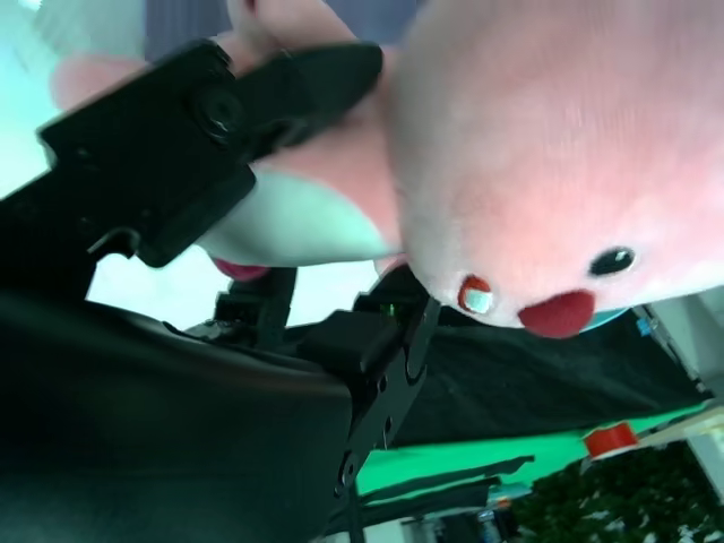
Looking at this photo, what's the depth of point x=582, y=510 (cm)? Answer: 366.4 cm.
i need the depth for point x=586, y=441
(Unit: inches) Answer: 35.0 in.
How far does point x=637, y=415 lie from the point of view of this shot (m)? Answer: 0.835 m.
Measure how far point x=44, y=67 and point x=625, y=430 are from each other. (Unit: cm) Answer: 100.4 cm.
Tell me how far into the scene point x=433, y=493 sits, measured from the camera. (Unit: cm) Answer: 112.4 cm.
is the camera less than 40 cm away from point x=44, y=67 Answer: Yes.
